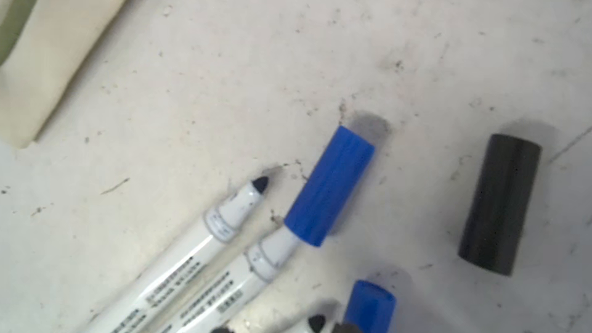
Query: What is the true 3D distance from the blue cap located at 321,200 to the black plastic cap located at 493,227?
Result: 4.7 cm
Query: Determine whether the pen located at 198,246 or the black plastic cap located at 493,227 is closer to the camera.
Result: the black plastic cap
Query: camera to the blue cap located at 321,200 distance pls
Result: 12.4 cm
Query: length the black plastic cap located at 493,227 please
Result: 3.4 cm
